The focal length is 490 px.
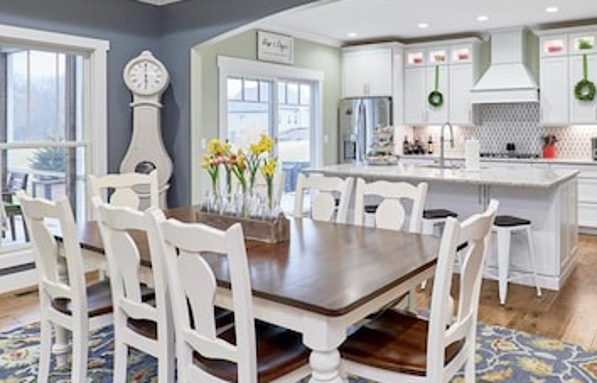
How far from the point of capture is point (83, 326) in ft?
8.04

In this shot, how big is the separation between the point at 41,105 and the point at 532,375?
4284 mm

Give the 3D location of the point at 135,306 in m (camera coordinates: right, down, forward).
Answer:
(-0.64, 0.46, 2.24)

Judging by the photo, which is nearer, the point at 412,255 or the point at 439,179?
the point at 412,255

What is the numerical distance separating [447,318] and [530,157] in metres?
5.36

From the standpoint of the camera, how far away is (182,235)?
177cm

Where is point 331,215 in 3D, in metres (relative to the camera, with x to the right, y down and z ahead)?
(0.23, 0.14, 3.12)

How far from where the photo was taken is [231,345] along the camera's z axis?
1.87 metres

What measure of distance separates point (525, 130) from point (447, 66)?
1464mm

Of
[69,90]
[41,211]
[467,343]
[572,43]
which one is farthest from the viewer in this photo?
[572,43]

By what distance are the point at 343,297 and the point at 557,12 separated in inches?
205

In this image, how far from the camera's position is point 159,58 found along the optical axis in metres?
5.01

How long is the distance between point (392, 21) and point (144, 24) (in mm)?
2917

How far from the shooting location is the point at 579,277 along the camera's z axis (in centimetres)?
395

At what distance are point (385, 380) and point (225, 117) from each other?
462 cm

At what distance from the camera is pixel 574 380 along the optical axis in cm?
239

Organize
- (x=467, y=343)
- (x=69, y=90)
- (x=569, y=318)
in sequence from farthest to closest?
(x=69, y=90) → (x=569, y=318) → (x=467, y=343)

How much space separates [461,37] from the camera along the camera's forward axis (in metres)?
6.59

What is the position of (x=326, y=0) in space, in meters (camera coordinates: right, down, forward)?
(0.22, -1.47, 3.63)

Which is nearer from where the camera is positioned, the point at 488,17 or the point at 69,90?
the point at 69,90

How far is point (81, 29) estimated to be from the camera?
4.52m

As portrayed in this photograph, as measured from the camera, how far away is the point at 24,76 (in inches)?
174

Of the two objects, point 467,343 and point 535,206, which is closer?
point 467,343
